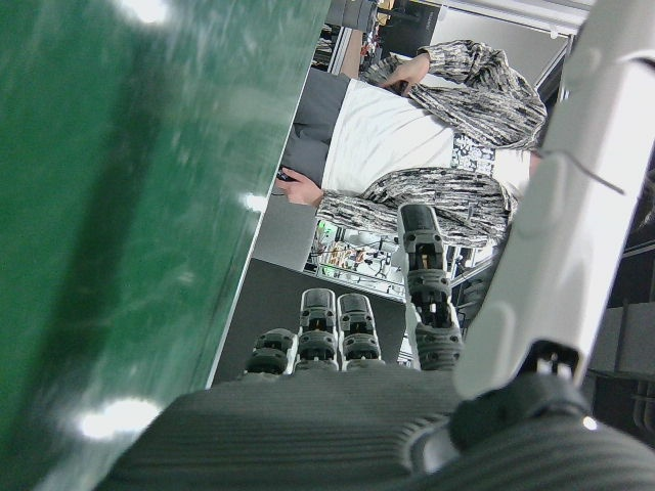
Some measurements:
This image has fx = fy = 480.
Operator: Between the spot at pixel [169, 167] and the spot at pixel [521, 319], how far is it? [m] Round it. Number only.
Robot: 0.09
Operator: I'd like the distance from the camera to the spot at pixel [575, 243]. [m] Round it. Number only.
Robot: 0.08
Operator: Which is more close to camera, the spot at pixel [169, 167] or the spot at pixel [521, 319]?
Robot: spot at pixel [521, 319]
Operator: From the camera, how far is the spot at pixel [396, 460]? [m] Round it. Number only.
Robot: 0.08
Operator: Of the spot at pixel [480, 197] and the spot at pixel [401, 465], which one is farther from the camera?
Robot: spot at pixel [480, 197]
